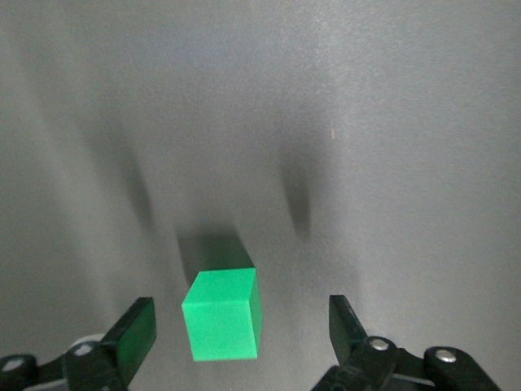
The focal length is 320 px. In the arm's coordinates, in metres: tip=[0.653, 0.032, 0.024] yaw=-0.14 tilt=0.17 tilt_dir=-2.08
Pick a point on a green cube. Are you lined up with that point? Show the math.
Green cube: pixel (221, 314)
Going straight down, the gripper lands at: (243, 318)
Offset right in the picture ≈ -0.010 m
Offset up in the picture ≈ 0.008 m
Picture right, in the arm's axes = (cos(yaw), sin(yaw)) = (cos(-0.14), sin(-0.14)) = (0.990, -0.140)
Picture up, in the arm's axes = (-sin(yaw), cos(yaw)) = (0.140, 0.990)
Move = offset right * picture right + offset up * picture up = -0.010 * (0.990, -0.140) + 0.008 * (0.140, 0.990) = (-0.009, 0.009) m
Goal = tip + move = (0.653, 0.032) + (-0.009, 0.009) = (0.644, 0.041) m
Distance to move = sqrt((-0.009)^2 + 0.009^2) = 0.013 m
Lined up (within 0.02 m)? 0.013 < 0.02, so yes
